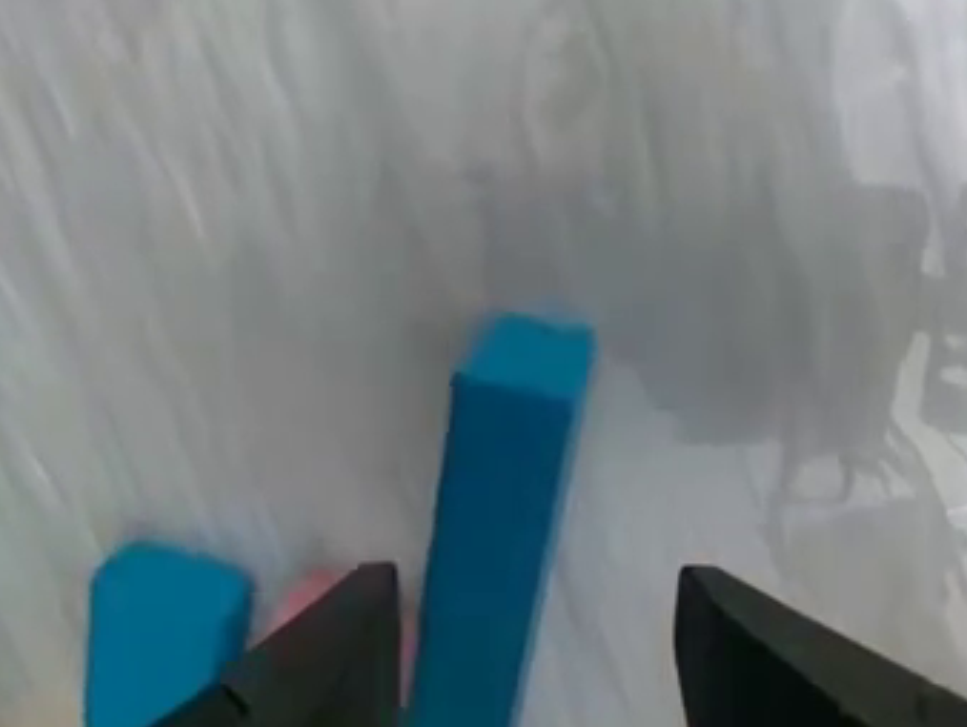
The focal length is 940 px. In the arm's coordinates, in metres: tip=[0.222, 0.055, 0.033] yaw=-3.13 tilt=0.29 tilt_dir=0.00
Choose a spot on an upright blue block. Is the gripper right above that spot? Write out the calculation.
Upright blue block: pixel (484, 616)
Going straight down, the gripper lands at: (559, 557)
Error right in the picture ≈ -0.009 m
Error up in the picture ≈ -0.010 m
Picture right, in the arm's axes = (cos(yaw), sin(yaw)) = (cos(-3.13), sin(-3.13)) = (-1.000, -0.012)
Picture up, in the arm's axes = (-sin(yaw), cos(yaw)) = (0.012, -1.000)
Move = error right × picture right + error up × picture up = -0.009 × (-1.000, -0.012) + (-0.010) × (0.012, -1.000) = (0.009, 0.010) m
New position = tip + move = (0.222, 0.055) + (0.009, 0.010) = (0.231, 0.065) m
Distance to move = √(0.009² + 0.010²) = 0.013 m
Lined up (within 0.02 m)? 0.013 < 0.02, so yes
